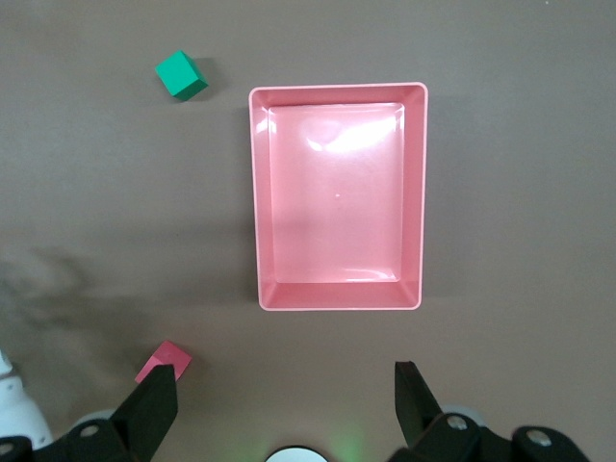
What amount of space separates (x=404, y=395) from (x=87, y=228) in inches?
26.75

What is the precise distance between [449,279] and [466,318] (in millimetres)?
78

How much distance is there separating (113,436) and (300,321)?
577 mm

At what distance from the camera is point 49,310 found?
68.9 cm

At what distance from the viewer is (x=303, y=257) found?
647mm

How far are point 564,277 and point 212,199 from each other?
0.615 metres

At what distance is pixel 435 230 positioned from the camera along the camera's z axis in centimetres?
62.5

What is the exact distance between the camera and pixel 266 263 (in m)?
0.594

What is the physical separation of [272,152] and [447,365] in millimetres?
487

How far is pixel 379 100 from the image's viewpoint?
1.887 feet

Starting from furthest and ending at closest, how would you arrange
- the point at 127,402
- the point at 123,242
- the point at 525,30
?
the point at 123,242 → the point at 525,30 → the point at 127,402

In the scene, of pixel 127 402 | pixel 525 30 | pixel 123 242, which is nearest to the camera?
pixel 127 402

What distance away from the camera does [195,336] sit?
0.684 metres

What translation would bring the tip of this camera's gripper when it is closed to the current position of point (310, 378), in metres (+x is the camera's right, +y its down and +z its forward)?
(0.011, 0.211, 0.525)

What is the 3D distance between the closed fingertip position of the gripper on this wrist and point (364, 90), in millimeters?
449

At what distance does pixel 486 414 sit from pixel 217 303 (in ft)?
1.765

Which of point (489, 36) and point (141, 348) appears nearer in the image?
point (489, 36)

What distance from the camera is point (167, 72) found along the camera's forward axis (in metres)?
0.551

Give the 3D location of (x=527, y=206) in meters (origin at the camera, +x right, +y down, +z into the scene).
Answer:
(0.359, -0.043, 0.610)

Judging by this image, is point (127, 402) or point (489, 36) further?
point (489, 36)

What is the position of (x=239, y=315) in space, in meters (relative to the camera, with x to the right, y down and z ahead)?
(-0.128, 0.149, 0.672)

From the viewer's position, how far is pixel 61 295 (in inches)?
26.84

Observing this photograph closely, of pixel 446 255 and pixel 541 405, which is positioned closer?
pixel 446 255

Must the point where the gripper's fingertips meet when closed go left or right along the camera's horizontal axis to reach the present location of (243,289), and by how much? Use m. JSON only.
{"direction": "left", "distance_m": 0.107}

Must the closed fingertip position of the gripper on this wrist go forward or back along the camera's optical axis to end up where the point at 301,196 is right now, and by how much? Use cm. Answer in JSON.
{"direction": "forward", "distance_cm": 46.3}

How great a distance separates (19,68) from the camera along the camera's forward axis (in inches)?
23.89

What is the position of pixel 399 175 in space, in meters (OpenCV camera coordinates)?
(0.147, -0.093, 0.611)
